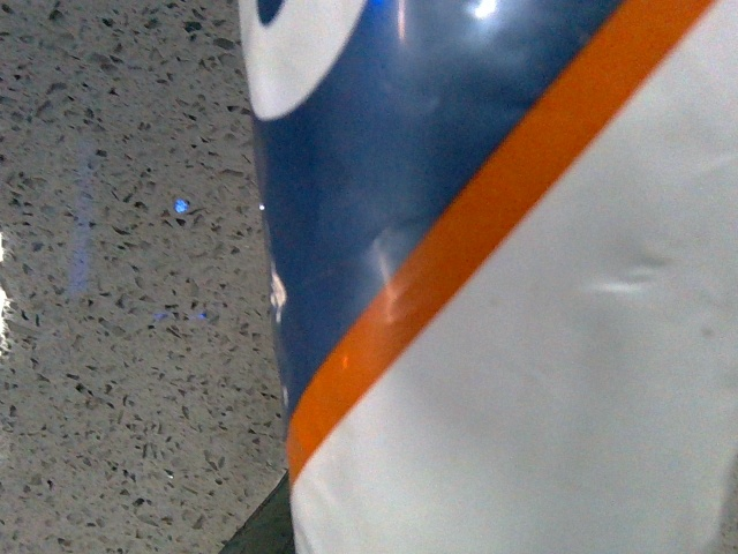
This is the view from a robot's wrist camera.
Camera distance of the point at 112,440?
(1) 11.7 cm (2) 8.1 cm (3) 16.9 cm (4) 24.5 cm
(1)
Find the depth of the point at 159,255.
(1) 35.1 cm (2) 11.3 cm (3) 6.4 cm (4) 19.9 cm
(2)
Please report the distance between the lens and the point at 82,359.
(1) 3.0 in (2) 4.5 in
(2)
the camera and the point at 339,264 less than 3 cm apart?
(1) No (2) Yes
(1)
